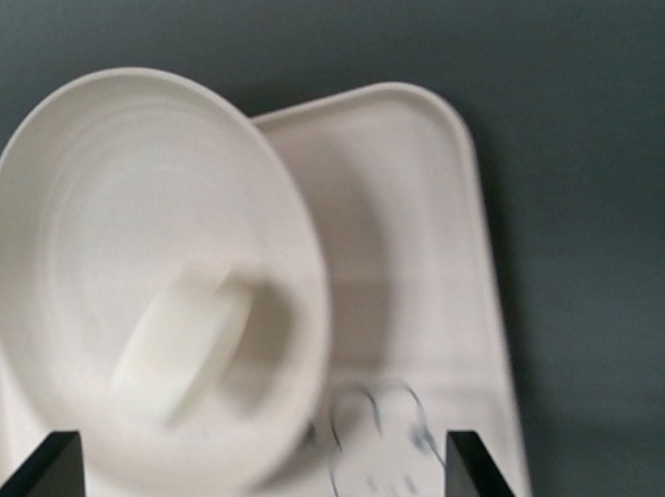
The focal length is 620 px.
> Work out how far the spot at pixel (125, 193) is from the camera's viewpoint. Roughly is fine.
Approx. 316 mm.
> quick q: the spot at pixel (27, 413) farther from cam than the spot at pixel (281, 421)? Reply YES or NO.
YES.
> Does the gap between the lens and the spot at pixel (412, 201) exceed 100 mm? Reply YES or NO.
YES.
> How far from the camera would you say the spot at pixel (330, 467) is? Roughly is fine.
Approx. 277 mm.
> How far away from the viewer does the spot at pixel (367, 446) sit? Roughly is fine.
Approx. 270 mm.
> How far into the scene is the spot at pixel (468, 400), counting from the camera? Roughly is fine.
Approx. 252 mm.
> What's the 3D distance the spot at pixel (468, 400) to the spot at pixel (125, 193)? Roughly is fine.
Approx. 197 mm.
